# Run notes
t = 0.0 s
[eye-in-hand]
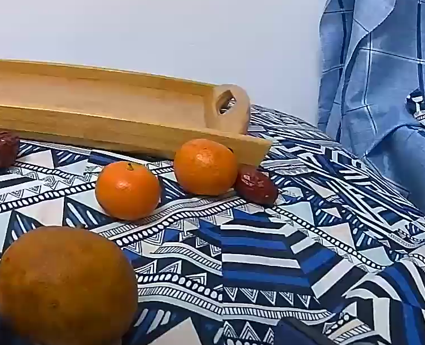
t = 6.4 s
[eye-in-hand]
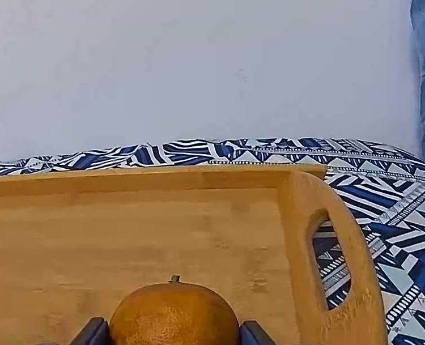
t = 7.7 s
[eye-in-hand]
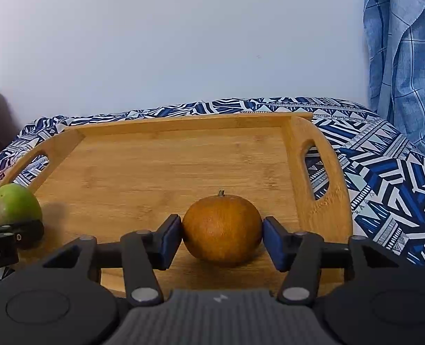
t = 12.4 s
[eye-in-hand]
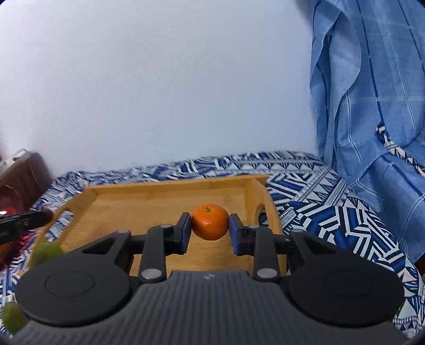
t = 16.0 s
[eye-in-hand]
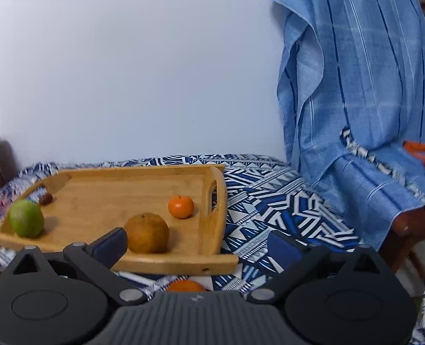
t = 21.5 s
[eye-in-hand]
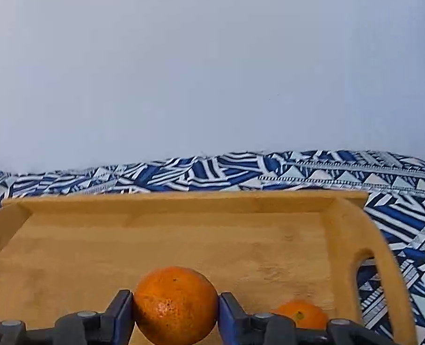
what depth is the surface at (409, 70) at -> 0.438 metres.
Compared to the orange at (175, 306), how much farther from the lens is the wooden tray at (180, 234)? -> 0.165 metres.
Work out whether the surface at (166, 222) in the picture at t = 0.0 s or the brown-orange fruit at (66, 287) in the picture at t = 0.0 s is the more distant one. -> The surface at (166, 222) in the picture at t = 0.0 s.
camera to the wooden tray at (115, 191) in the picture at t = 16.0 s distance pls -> 0.377 metres.
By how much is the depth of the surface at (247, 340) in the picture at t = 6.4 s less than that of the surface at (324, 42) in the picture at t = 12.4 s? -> 0.201 metres.
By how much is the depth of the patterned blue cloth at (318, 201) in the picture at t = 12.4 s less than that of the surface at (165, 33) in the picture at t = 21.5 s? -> 0.147 metres.
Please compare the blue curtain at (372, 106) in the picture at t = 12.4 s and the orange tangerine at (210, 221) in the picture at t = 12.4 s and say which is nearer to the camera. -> The orange tangerine.
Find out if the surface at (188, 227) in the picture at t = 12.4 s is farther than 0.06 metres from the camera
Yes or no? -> Yes.
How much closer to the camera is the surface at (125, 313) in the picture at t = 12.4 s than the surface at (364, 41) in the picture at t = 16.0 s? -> 0.401 metres.
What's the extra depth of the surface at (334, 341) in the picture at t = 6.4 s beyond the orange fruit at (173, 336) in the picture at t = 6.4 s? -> 0.053 metres.
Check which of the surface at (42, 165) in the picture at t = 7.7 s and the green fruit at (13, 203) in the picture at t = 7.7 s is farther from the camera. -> The surface at (42, 165) in the picture at t = 7.7 s.
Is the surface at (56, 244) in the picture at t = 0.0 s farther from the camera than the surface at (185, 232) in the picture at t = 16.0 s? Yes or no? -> No.
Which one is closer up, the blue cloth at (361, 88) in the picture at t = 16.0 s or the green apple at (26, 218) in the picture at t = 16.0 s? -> The green apple.
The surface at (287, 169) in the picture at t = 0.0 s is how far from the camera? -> 0.362 metres.
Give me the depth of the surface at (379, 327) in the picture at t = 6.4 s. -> 0.159 metres.
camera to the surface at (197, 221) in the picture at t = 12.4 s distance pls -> 0.133 metres.
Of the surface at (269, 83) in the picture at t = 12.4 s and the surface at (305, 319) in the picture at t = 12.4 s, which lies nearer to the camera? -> The surface at (305, 319) in the picture at t = 12.4 s.
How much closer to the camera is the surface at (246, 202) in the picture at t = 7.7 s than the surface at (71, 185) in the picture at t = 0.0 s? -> 0.104 metres.
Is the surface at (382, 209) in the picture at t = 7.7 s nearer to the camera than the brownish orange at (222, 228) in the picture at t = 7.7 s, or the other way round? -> The brownish orange at (222, 228) in the picture at t = 7.7 s.
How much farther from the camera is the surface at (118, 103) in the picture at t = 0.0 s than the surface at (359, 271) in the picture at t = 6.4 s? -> 0.234 metres.
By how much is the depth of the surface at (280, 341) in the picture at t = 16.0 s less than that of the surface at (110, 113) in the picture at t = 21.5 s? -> 0.453 metres.
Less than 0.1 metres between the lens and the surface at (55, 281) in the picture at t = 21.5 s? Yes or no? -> No.
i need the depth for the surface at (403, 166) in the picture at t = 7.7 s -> 0.259 metres.
